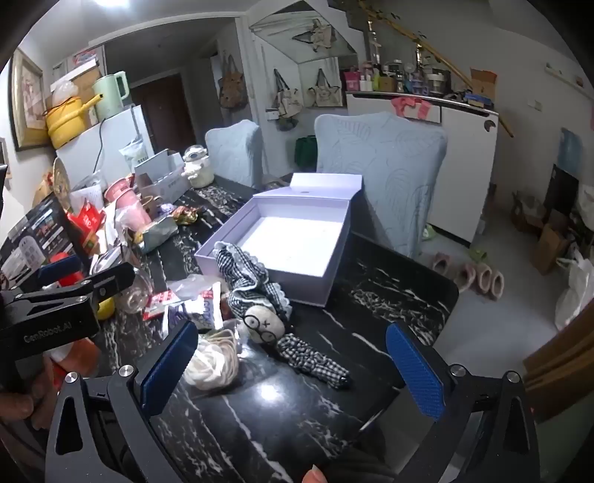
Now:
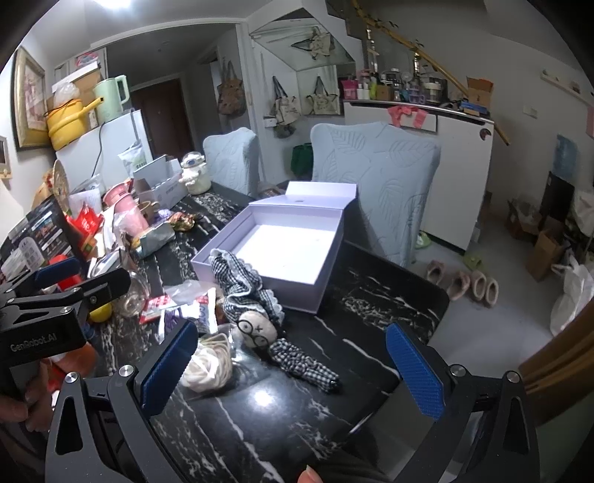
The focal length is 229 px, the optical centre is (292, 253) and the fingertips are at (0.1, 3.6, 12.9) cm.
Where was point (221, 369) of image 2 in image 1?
[227, 366]
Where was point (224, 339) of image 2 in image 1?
[230, 335]
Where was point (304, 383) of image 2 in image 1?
[313, 379]
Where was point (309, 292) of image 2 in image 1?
[317, 285]
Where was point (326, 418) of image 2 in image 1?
[336, 415]
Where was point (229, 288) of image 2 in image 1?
[235, 282]
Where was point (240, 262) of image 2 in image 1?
[245, 255]
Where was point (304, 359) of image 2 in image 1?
[313, 355]
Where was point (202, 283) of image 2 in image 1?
[206, 277]
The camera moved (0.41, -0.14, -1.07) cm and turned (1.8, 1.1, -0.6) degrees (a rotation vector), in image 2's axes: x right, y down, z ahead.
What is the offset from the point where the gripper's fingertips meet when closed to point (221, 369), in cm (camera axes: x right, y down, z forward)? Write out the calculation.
In image 1: (227, 366)
Lens distortion: too large to triangulate
Estimated depth ≈ 24.0 cm
Right of the camera ≈ -8.5 cm
Down from the camera ≈ 13.9 cm
Offset = (right, down, depth) - fingertips = (-8.5, 13.9, 24.0) - (0.1, 3.6, 12.9) = (-8.6, 10.3, 11.1) cm
Between the fingers? no
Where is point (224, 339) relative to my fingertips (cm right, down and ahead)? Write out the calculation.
In image 1: (230, 335)
Lens distortion: small
Without the rotation = (230, 335) rotated by (-1.8, -1.1, 0.6) degrees = (224, 343)
Disparity in y = 343 - 339 = 4 px, too small to triangulate
Estimated depth ≈ 25.9 cm
Right of the camera ≈ -8.3 cm
Down from the camera ≈ 10.6 cm
Offset = (right, down, depth) - fingertips = (-8.3, 10.6, 25.9) - (0.1, 3.6, 12.9) = (-8.4, 7.0, 13.0) cm
Between the fingers? no
